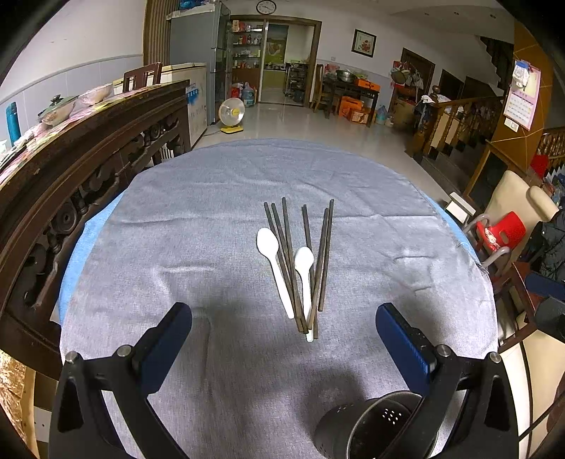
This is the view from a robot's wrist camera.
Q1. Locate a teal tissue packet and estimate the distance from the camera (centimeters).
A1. I can't answer that: there isn't a teal tissue packet in the photo.

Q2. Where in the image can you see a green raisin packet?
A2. No green raisin packet in view, so I can't say.

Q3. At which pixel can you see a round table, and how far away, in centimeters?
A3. x=198, y=219, 34.3cm

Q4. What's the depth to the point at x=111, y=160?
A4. Roughly 33.1cm from the viewpoint.

